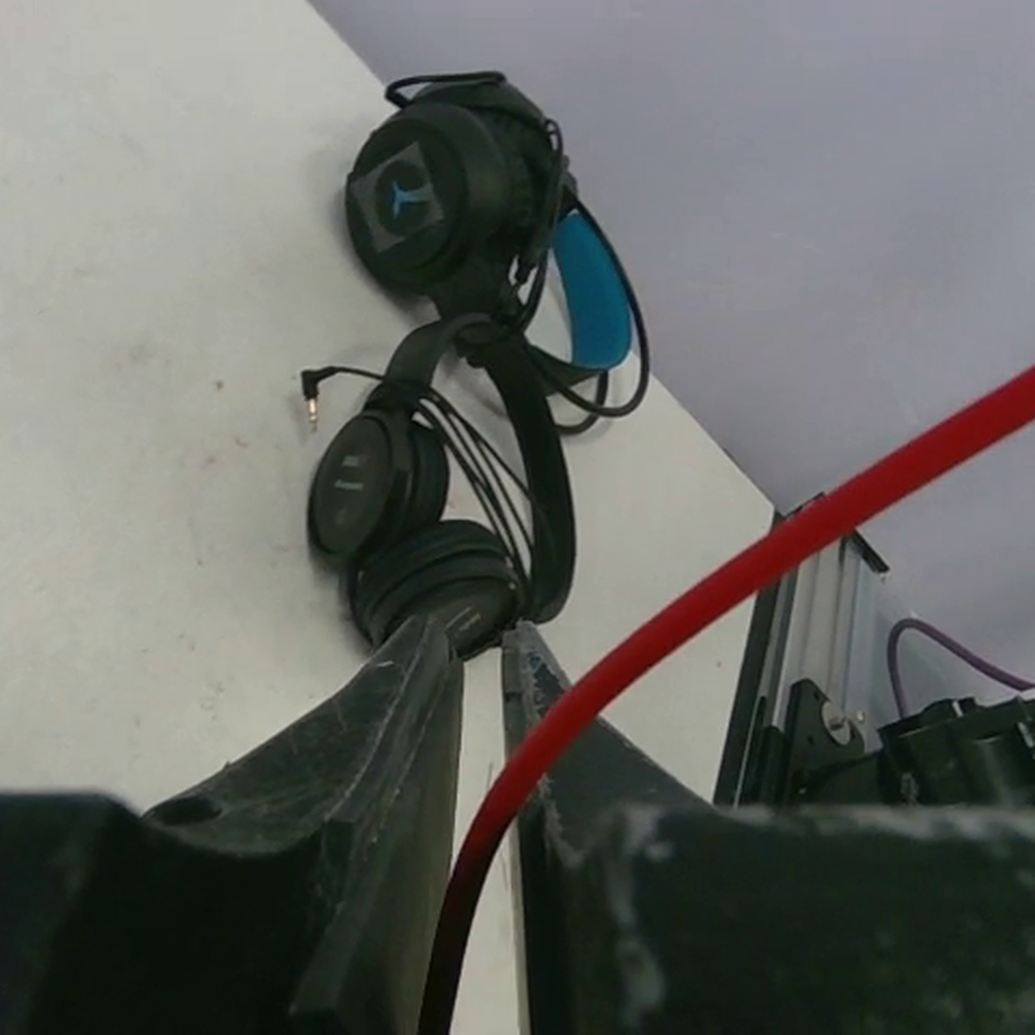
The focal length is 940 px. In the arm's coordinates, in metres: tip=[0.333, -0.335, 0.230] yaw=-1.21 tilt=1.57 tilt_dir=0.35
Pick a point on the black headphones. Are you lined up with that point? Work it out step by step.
Black headphones: at (425, 566)
Going straight down, the gripper lands at: (36, 925)
Gap right in the image ≈ 0.088 m
Gap up in the image ≈ 0.141 m
Image right, in the arm's axes = (cos(yaw), sin(yaw)) = (cos(-1.21), sin(-1.21)) = (0.353, -0.936)
Image up, in the arm's axes = (-sin(yaw), cos(yaw)) = (0.936, 0.353)
Move = gap right × image right + gap up × image up = 0.088 × (0.353, -0.936) + 0.141 × (0.936, 0.353) = (0.163, -0.033) m
Target = tip + move = (0.333, -0.335) + (0.163, -0.033) = (0.496, -0.368) m
Distance to move = √(0.163² + (-0.033)²) = 0.166 m
Lined up (within 0.02 m)? 0.166 ≥ 0.02, so no
